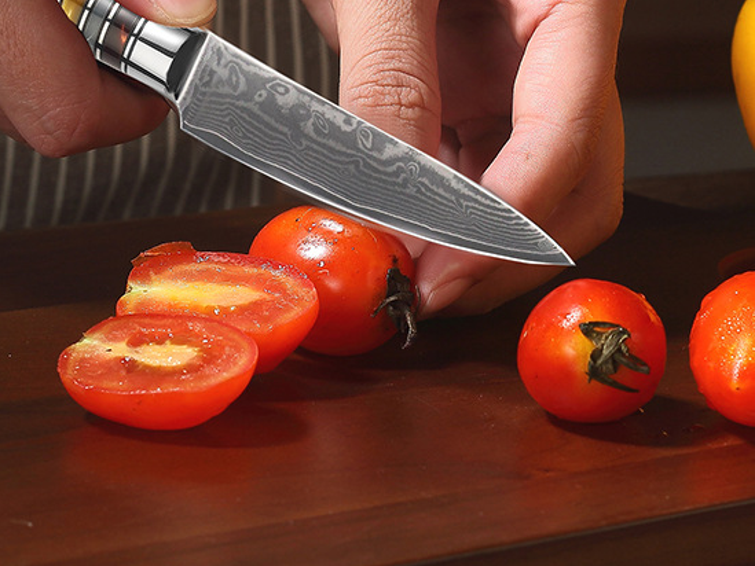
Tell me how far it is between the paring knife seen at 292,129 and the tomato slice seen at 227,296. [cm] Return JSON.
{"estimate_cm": 3.8}
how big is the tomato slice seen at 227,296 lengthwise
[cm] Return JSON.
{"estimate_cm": 4.1}
